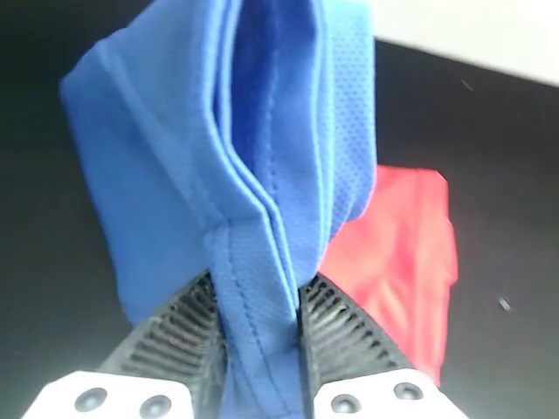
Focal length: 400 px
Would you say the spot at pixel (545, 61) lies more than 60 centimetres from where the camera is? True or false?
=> False
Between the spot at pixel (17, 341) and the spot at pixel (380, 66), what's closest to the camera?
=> The spot at pixel (17, 341)
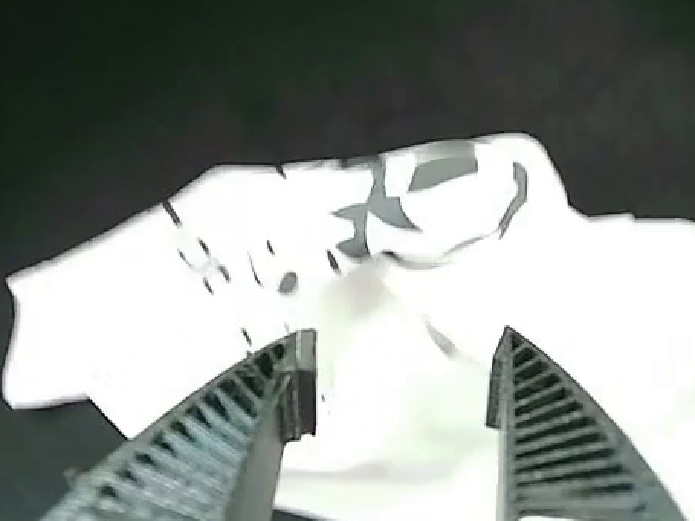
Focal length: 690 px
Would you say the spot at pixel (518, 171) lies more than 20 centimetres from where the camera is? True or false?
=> True
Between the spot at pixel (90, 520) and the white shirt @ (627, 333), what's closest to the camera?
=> The spot at pixel (90, 520)
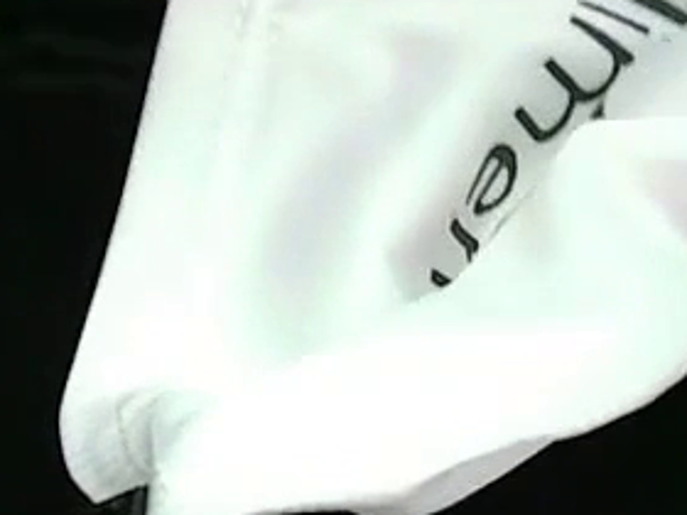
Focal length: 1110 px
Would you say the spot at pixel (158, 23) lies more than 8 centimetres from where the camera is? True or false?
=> True
